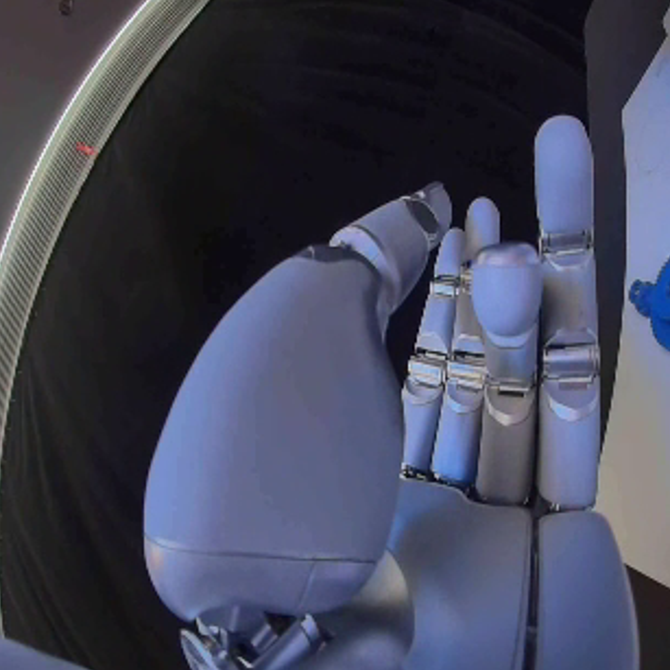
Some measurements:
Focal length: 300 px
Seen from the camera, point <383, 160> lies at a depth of 65.5 cm.
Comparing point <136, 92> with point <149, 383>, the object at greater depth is point <136, 92>.
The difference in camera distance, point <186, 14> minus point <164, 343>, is 32.3 cm.
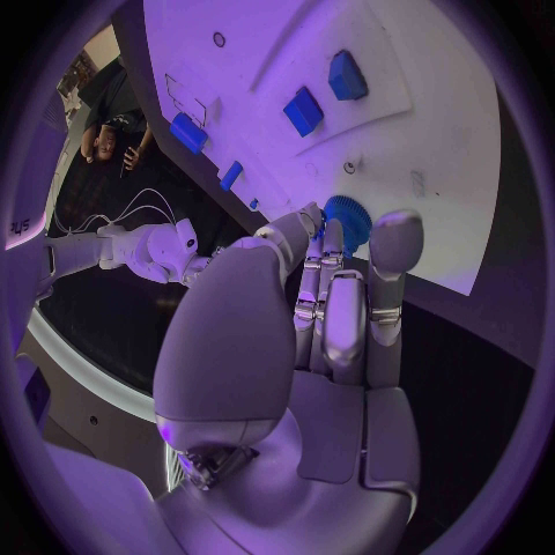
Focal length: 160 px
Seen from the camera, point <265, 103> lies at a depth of 10.7 cm.
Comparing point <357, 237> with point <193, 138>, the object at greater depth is point <193, 138>.
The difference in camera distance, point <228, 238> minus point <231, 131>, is 102.3 cm.
